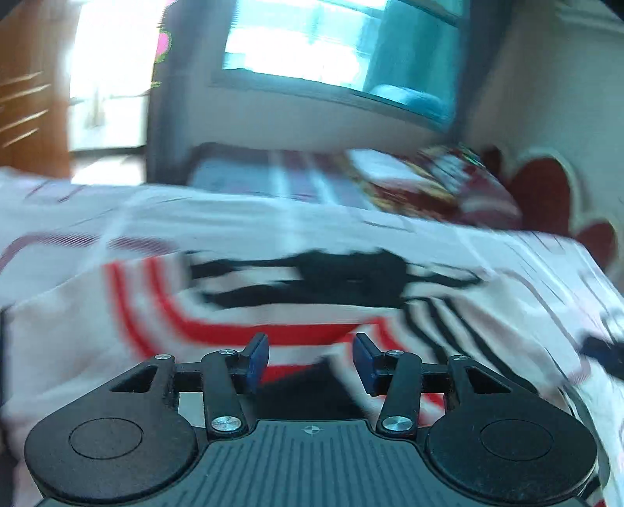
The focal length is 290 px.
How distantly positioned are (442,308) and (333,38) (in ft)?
6.27

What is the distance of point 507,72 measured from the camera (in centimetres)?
149.3

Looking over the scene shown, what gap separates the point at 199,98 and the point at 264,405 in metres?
1.73

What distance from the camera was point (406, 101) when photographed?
1.81m

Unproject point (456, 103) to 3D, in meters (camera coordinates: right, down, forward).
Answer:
(1.004, -1.186, 1.641)

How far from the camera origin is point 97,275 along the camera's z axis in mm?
214

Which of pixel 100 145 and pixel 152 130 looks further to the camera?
pixel 100 145

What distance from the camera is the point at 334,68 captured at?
1578mm

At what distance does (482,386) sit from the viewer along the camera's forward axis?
0.08 metres

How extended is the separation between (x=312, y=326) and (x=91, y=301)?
19.5cm

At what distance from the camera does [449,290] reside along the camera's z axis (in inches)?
13.37

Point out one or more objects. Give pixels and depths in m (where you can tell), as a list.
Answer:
- patterned pillow (441, 183)
- bed (488, 250): 0.498 m
- headboard (546, 195): 1.349 m
- garment (250, 308): 0.242 m

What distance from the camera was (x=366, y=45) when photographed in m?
1.52

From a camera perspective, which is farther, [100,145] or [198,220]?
[100,145]

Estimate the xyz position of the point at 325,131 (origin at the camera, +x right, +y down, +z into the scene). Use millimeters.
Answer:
(65, -882, 1701)

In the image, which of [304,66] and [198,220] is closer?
[198,220]

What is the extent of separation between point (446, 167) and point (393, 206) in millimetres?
585

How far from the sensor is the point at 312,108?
63.00 inches
